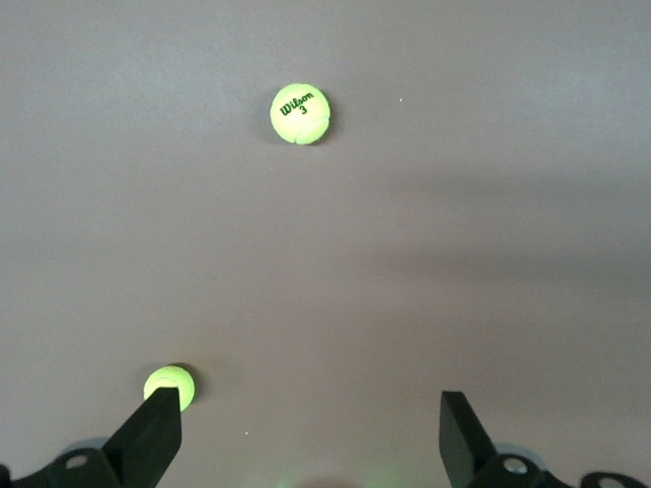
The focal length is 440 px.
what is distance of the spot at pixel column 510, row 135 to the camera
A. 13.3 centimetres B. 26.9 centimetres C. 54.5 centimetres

C

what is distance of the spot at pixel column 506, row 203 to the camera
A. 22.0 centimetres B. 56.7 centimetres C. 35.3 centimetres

B

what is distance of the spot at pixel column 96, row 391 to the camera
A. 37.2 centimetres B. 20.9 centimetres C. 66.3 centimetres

C

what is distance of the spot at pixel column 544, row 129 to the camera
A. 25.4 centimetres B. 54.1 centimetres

B

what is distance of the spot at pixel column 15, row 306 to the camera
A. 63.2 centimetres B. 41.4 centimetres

A

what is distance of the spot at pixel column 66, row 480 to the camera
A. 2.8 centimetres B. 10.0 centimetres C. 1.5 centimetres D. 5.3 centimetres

B

